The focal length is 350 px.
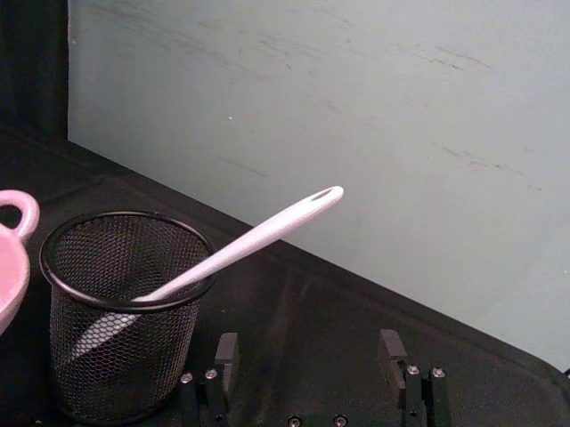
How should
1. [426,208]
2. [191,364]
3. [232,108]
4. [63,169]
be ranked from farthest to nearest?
1. [232,108]
2. [426,208]
3. [63,169]
4. [191,364]

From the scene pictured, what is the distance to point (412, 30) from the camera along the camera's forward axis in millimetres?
585

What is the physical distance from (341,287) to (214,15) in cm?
58.3

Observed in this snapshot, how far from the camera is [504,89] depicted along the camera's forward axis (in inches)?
22.64

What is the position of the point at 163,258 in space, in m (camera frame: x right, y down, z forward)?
(-0.082, 0.030, 0.238)

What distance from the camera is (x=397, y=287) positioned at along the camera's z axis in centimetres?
76.7

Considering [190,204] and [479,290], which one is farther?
[479,290]

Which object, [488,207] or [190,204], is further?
[488,207]

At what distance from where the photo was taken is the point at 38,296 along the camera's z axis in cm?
28.0

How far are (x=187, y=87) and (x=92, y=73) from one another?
10.06 inches

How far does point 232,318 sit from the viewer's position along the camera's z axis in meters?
0.314

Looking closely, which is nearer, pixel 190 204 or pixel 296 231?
pixel 190 204

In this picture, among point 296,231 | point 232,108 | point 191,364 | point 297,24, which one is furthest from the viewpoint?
point 296,231

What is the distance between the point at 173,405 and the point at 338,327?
0.551 ft

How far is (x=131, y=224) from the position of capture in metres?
0.222

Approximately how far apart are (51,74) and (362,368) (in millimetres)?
880

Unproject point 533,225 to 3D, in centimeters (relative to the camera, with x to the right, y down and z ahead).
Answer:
(45.6, 2.1, 63.8)

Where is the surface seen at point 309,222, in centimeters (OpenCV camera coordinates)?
(5.5, 1.9, 77.2)

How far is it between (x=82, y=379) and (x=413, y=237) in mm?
644

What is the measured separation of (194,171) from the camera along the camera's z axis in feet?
2.676

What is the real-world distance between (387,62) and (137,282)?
0.565 m

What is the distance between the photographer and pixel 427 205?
0.682m

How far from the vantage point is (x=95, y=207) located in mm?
384
